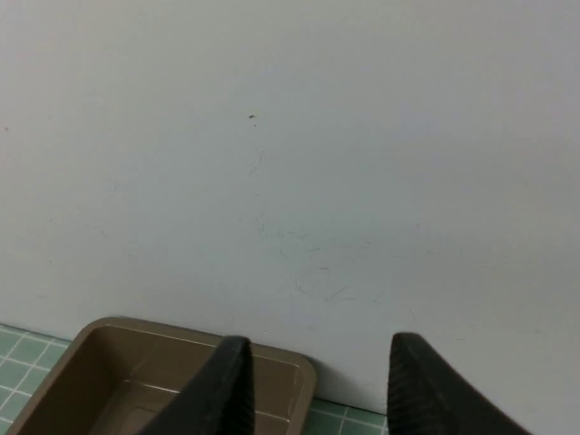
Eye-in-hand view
closest to cam between the surface at [222, 334] and the surface at [279, 159]?
1. the surface at [222, 334]
2. the surface at [279, 159]
Answer:
2
Less than 0.74 m from the camera: is that where the surface at [444, 225] is?
1. Yes
2. No
Answer:
1
I need to know: is the surface at [458, 149] over 0.18 m from the camera?
1. Yes
2. No
Answer:
1
So how far away from us is the surface at [522, 189] in this picture?
1. 0.744 m
2. 0.401 m
Answer:
2
In terms of distance from the camera, does the surface at [515, 214] exceed the surface at [498, 381]?
1. No
2. Yes
Answer:
1
Calculate the distance from the surface at [222, 334] to the surface at [444, 225].
1. 0.186 m
2. 0.103 m
3. 0.337 m
4. 0.610 m
Answer:
3
